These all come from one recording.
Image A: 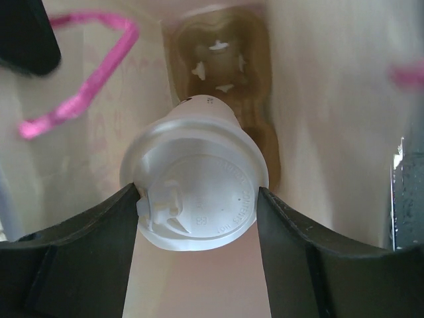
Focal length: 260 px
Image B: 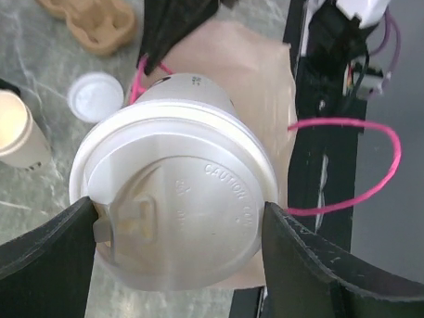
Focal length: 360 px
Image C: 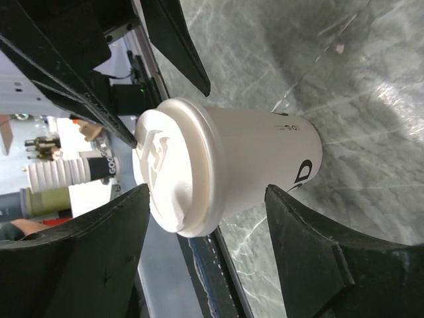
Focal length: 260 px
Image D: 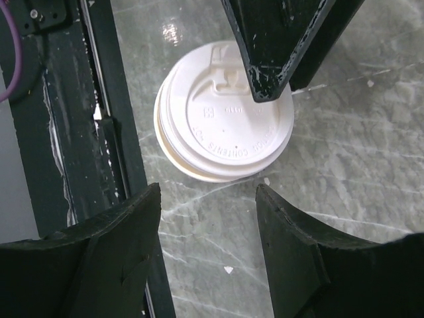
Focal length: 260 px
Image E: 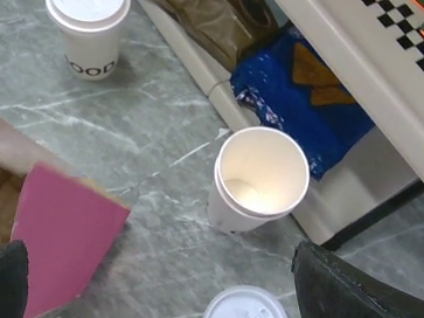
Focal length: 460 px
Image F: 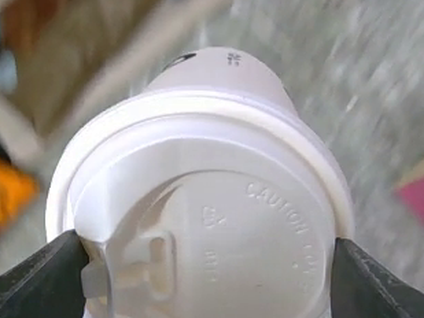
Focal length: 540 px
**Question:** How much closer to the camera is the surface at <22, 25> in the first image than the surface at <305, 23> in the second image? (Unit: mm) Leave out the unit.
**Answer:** 613

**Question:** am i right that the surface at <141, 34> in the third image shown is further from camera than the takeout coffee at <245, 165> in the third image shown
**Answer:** yes

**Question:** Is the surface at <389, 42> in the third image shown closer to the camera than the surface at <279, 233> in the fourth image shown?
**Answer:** no

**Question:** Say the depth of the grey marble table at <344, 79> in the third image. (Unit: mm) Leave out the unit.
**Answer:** 182

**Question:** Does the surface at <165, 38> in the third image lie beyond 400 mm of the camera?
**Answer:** no

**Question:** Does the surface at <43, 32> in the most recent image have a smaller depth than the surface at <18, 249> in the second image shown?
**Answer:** no

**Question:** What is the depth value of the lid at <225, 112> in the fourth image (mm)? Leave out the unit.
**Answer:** 160

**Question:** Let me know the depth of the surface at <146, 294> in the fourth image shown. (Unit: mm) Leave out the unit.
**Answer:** 305

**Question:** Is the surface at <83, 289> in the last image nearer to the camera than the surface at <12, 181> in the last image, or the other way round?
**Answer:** surface at <83, 289> in the last image

